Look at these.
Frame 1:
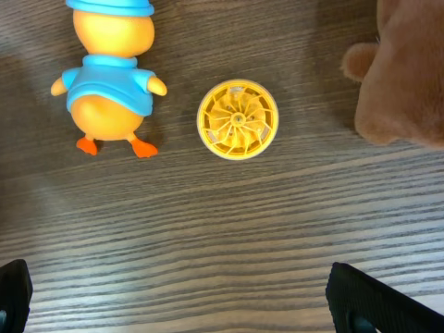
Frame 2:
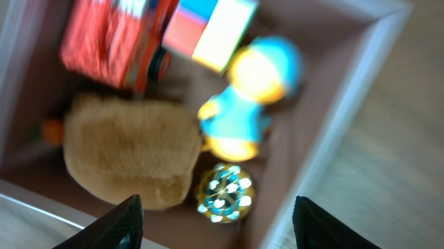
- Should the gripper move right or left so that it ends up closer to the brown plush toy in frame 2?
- left
